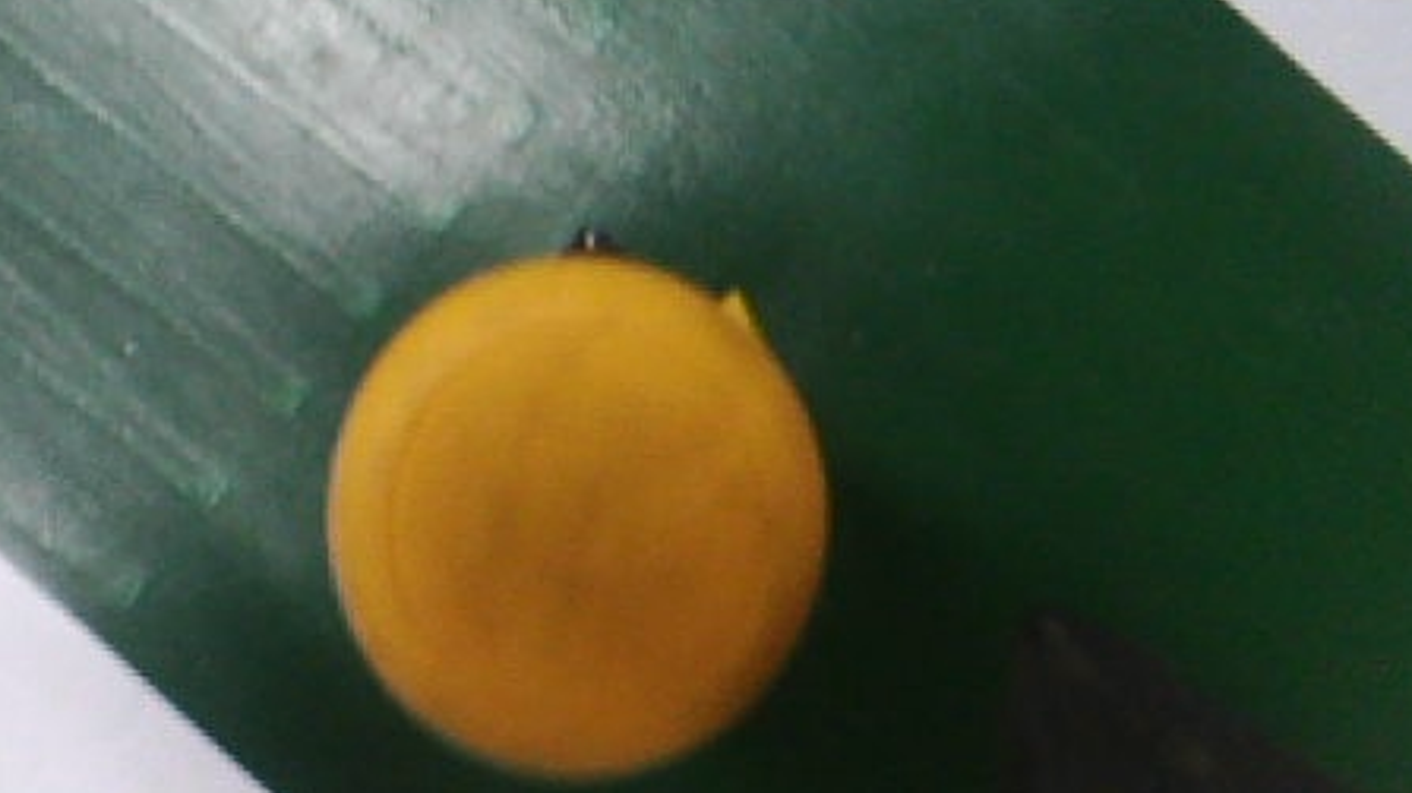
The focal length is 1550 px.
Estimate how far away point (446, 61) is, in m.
0.189
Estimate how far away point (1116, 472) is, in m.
0.188
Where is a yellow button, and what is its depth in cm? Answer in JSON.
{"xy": [579, 491], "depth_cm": 12.1}
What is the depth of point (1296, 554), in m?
0.187
